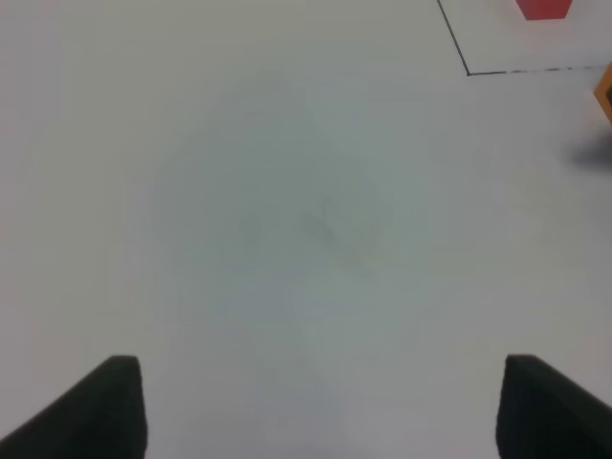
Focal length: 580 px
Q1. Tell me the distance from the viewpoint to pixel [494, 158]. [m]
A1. About 0.384 m

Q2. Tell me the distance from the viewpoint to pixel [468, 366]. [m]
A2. About 0.302 m

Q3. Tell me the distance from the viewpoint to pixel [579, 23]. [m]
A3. About 0.470 m

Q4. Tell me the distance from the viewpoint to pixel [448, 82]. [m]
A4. About 0.425 m

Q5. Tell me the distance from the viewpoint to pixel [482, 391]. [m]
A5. About 0.294 m

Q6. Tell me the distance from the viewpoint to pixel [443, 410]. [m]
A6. About 0.288 m

